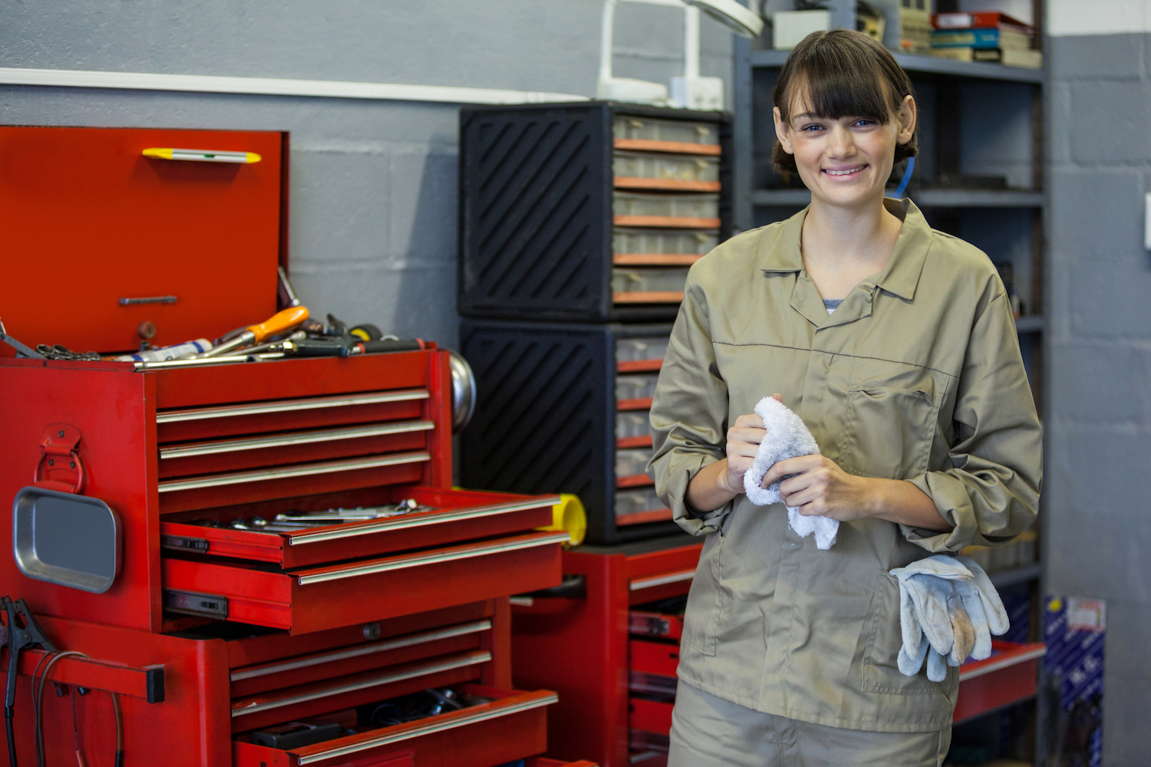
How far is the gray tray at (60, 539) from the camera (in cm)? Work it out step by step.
Edge pixels: (12, 541), (122, 541)
True span ~ 19.5 cm
Span in pixels = 122 - 12 = 110 px
Focal length ~ 2470 px
Distance = focal length * true span / span in pixels = 2470 * 19.5 / 110 = 437.9 cm
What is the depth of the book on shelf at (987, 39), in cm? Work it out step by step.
Edge pixels: (930, 38), (1031, 38)
True span ~ 25.0 cm
Span in pixels = 1031 - 930 = 101 px
Distance = focal length * true span / span in pixels = 2470 * 25.0 / 101 = 611.4 cm
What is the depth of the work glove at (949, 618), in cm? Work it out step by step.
Edge pixels: (941, 555), (941, 681)
True span ~ 20.5 cm
Span in pixels = 681 - 555 = 126 px
Distance = focal length * true span / span in pixels = 2470 * 20.5 / 126 = 401.9 cm
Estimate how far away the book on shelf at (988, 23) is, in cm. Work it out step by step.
Edge pixels: (931, 21), (1031, 26)
True span ~ 24.7 cm
Span in pixels = sqrt((1031 - 931)**2 + (26 - 21)**2) = 100 px
Distance = focal length * true span / span in pixels = 2470 * 24.7 / 100 = 610.1 cm
